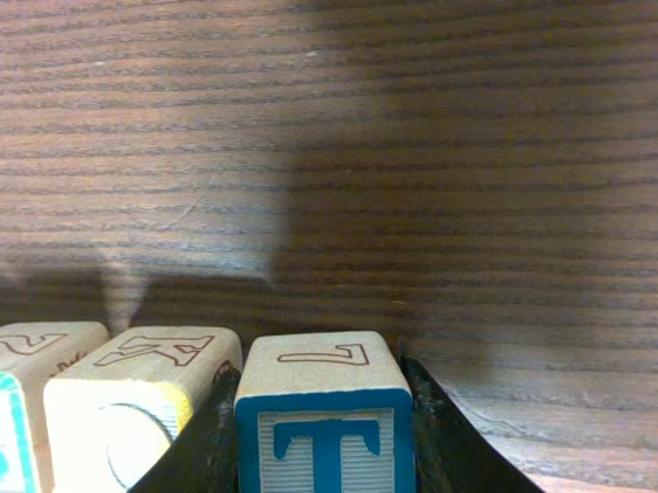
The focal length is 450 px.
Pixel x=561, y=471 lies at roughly 4 in from the camera.
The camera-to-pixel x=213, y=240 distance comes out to 4 in.
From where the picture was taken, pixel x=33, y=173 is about 4 in away.
